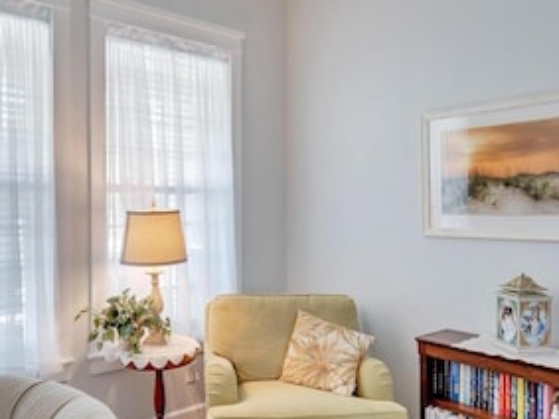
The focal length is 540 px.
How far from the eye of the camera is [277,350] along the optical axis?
9.40ft

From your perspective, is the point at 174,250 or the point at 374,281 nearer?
the point at 174,250

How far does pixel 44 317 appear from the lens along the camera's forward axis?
8.23ft

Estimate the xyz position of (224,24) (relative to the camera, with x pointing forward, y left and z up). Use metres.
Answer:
(3.37, 0.35, 1.14)

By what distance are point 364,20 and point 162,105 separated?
4.25ft

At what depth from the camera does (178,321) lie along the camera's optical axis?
3059mm

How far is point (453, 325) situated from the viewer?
9.29 feet

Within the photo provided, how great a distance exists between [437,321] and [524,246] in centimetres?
60

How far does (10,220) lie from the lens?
242 cm

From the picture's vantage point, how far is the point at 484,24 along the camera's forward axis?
9.07 feet

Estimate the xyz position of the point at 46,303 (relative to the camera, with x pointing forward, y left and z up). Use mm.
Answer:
(2520, 1131, -456)

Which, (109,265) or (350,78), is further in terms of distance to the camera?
(350,78)

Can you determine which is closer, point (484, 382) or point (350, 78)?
point (484, 382)

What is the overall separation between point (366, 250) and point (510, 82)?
1.18 metres

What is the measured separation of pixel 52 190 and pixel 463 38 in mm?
2193

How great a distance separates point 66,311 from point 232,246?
1.08 metres

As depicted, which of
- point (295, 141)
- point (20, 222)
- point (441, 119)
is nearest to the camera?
point (20, 222)

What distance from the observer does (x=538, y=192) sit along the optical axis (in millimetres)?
2560

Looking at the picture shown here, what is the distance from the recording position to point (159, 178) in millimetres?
3023

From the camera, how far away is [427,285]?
2951mm

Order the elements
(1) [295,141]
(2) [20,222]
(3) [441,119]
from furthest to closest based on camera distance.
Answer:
1. (1) [295,141]
2. (3) [441,119]
3. (2) [20,222]

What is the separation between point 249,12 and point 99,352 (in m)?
2.29

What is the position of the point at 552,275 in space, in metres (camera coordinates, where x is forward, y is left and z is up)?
(2.52, -1.23, -0.31)
